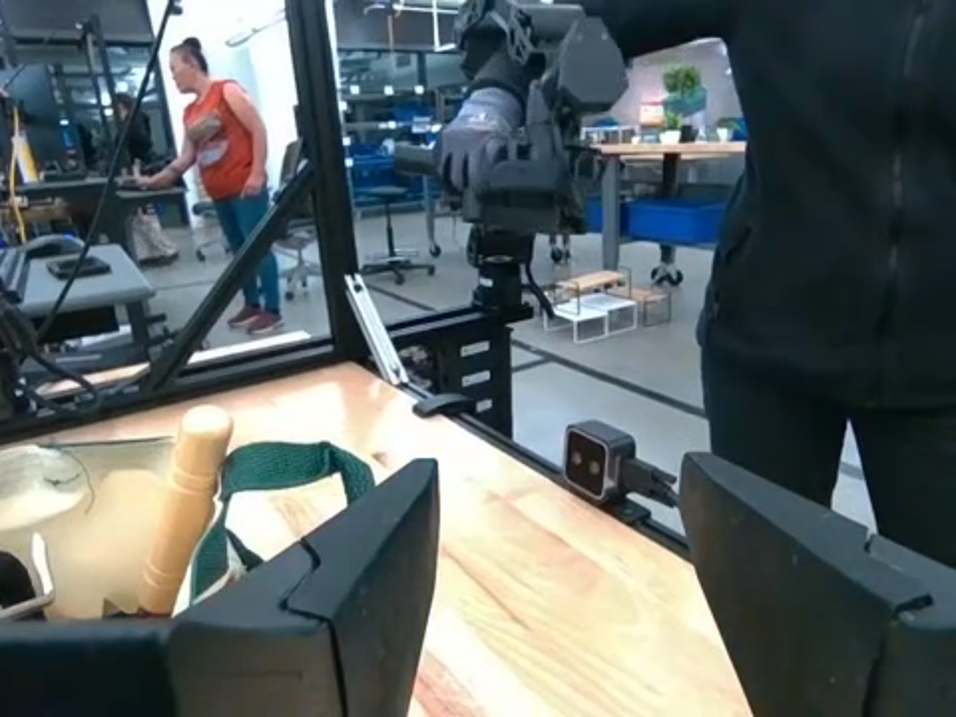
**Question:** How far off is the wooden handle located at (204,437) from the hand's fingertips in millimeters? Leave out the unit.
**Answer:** 156

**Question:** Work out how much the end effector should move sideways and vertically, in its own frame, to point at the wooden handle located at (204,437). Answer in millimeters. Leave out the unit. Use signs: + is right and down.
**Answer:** [-110, 43]

